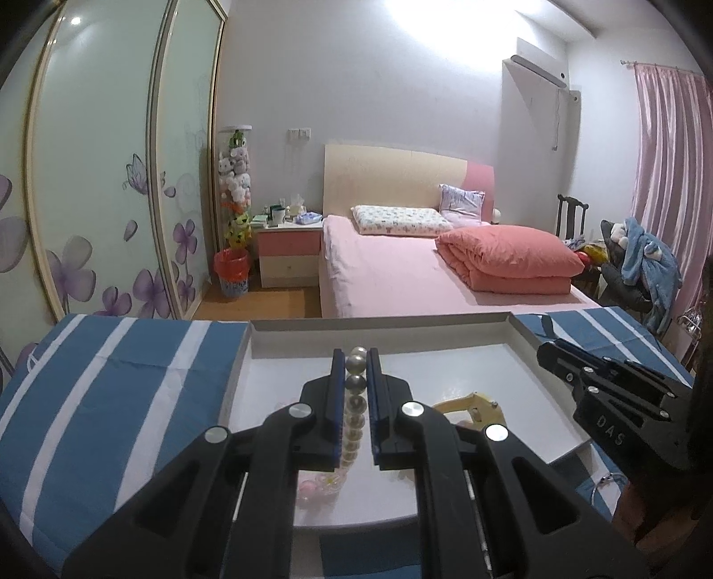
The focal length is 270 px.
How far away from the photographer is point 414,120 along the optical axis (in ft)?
6.06

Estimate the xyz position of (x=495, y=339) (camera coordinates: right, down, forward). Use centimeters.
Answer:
(18.1, 6.3, 31.9)

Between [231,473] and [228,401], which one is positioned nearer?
[231,473]

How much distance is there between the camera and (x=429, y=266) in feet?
4.44

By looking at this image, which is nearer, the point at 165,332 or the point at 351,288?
the point at 165,332

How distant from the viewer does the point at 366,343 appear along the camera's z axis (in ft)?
0.97

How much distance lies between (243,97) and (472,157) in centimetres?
195.0

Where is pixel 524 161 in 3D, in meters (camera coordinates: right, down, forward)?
(1.658, -1.274, 2.094)

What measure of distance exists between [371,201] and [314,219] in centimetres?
47.7

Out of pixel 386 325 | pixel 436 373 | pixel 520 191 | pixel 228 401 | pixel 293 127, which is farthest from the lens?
pixel 520 191

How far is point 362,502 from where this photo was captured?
0.14 meters

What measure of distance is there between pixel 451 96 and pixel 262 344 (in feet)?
7.96

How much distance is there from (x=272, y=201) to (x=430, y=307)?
1.54 meters

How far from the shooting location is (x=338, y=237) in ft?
5.39

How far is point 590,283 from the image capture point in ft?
5.91

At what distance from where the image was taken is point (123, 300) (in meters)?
0.86

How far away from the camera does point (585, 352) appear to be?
140mm
